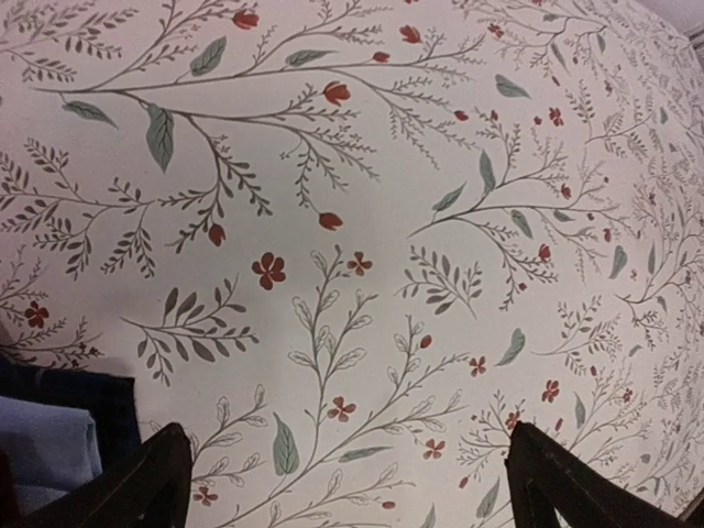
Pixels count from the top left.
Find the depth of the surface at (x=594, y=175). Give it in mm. Approximately 249 millimetres.
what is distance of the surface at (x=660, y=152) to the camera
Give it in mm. Maybe 288 millimetres.
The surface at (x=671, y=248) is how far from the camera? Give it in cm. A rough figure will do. Around 28 centimetres.
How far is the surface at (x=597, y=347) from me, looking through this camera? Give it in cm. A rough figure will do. 23 centimetres.
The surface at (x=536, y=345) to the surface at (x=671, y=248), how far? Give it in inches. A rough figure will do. ~9 inches
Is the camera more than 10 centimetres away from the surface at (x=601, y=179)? yep
